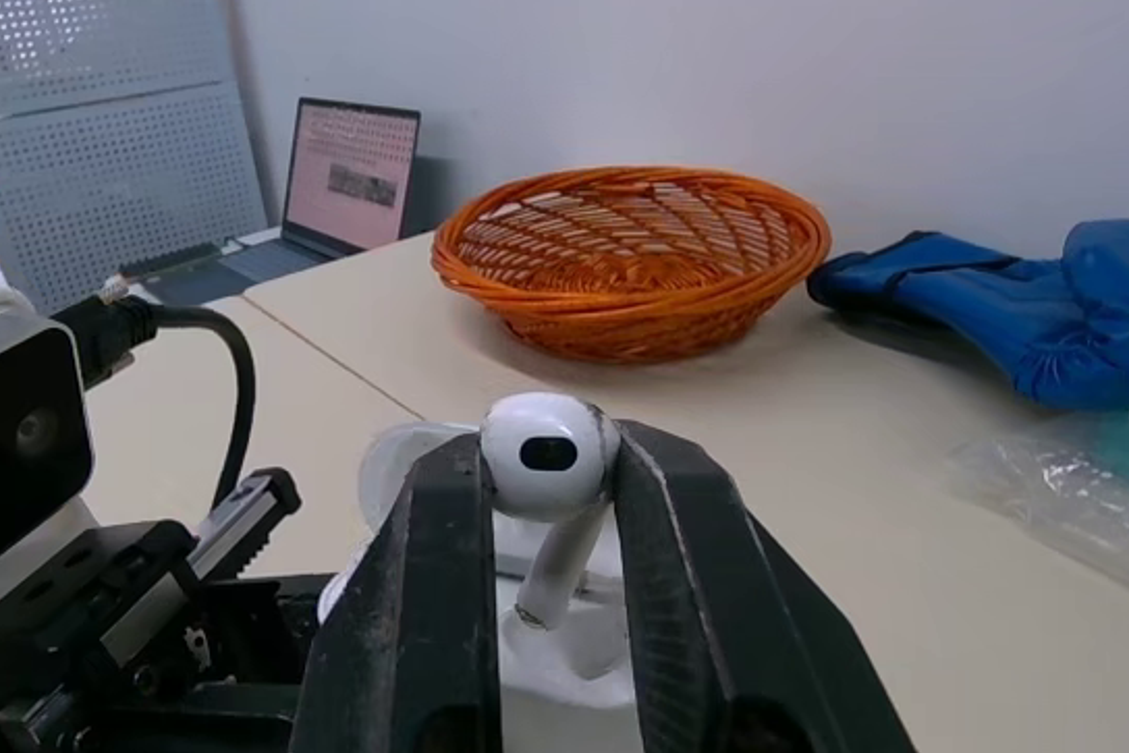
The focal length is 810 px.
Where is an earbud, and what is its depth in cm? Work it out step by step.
Position in the image: (546, 442)
Edge pixels: (534, 520), (557, 395)
Span in the image = √((557 - 534)² + (520 - 395)²) = 127 px
Real span ≈ 1.5 cm
Depth = focal length · real span / span in the image = 810 · 1.5 / 127 = 9.6 cm
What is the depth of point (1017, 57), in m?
0.58
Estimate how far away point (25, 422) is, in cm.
15.4
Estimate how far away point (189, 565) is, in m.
0.18
